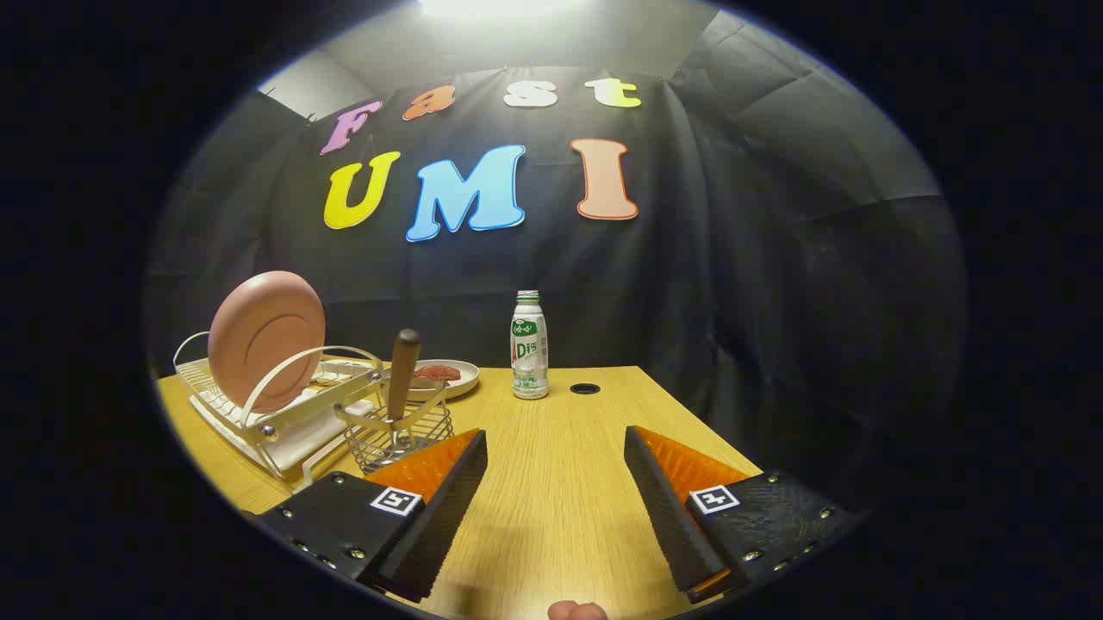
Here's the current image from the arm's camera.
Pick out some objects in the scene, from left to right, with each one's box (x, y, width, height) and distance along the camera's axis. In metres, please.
colorful letter cutout: [323, 152, 77, 77], 0.626 m
colorful letter cutout: [406, 145, 119, 97], 0.629 m
white plate: [408, 359, 72, 43], 0.525 m
red meat: [413, 365, 47, 21], 0.510 m
white green bottle: [510, 290, 39, 110], 0.420 m
colorful letter cutout: [570, 139, 69, 81], 0.627 m

